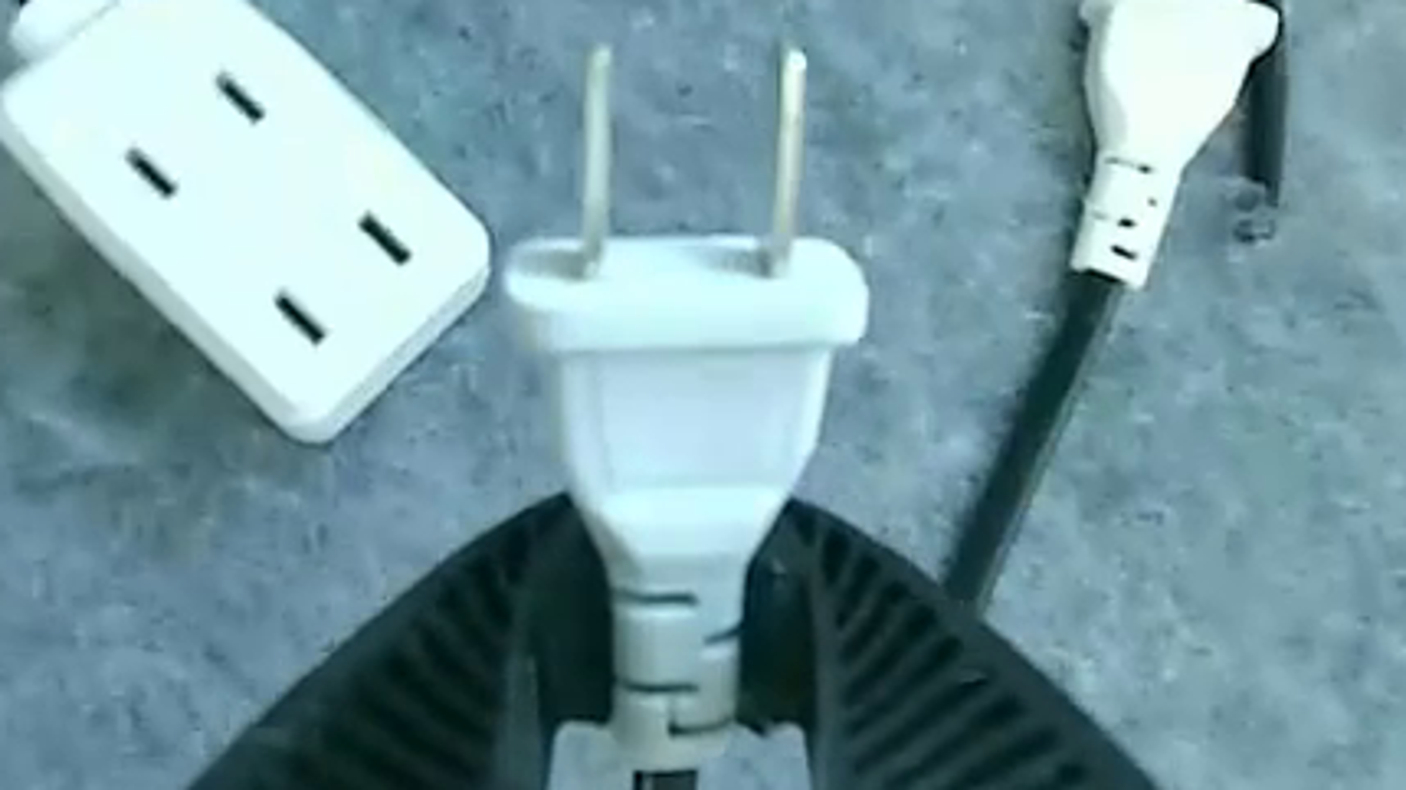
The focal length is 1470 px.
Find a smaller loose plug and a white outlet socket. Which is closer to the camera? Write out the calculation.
Smaller loose plug: pixel (1161, 67), depth ~ 18.7 cm
White outlet socket: pixel (250, 195), depth ~ 15.7 cm
Comparison: 15.7 < 18.7
Answer: white outlet socket
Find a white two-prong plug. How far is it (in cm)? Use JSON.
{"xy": [680, 349], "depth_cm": 10.6}
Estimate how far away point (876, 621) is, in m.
0.11
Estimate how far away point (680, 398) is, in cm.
10.8
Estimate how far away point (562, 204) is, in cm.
18.1
